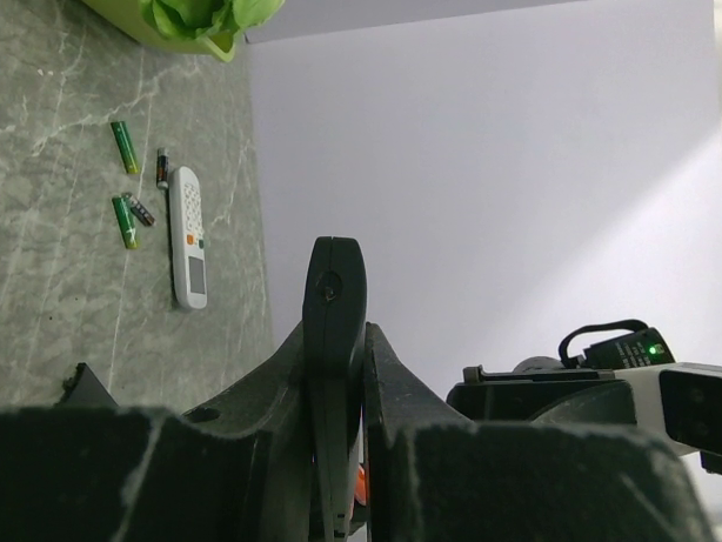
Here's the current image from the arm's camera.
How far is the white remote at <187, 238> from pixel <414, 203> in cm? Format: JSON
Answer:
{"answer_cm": 49}
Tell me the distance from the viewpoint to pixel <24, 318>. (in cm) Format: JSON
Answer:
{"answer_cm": 26}
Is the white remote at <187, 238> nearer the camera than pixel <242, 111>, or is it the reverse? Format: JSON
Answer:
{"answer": "white remote at <187, 238>"}
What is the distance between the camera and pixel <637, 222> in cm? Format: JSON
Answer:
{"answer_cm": 83}
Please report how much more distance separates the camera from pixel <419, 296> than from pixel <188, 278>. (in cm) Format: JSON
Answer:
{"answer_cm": 39}
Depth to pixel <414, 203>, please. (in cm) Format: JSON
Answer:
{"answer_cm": 85}
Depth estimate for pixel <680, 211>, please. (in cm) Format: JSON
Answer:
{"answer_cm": 82}
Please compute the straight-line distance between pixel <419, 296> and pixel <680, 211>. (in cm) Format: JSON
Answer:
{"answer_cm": 50}
